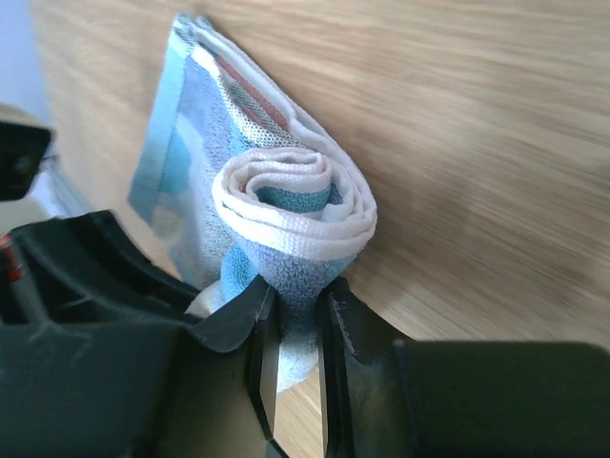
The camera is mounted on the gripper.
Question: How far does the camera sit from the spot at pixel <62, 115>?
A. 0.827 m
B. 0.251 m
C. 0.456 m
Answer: C. 0.456 m

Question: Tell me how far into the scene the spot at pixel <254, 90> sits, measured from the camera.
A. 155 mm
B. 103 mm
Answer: A. 155 mm

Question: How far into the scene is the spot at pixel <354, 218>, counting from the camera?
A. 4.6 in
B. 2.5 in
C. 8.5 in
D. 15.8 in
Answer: A. 4.6 in

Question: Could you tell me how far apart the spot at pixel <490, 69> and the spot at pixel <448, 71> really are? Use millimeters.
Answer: 12 mm

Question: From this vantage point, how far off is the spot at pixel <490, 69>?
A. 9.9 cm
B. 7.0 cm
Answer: A. 9.9 cm

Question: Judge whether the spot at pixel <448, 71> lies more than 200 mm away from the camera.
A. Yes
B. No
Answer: B. No

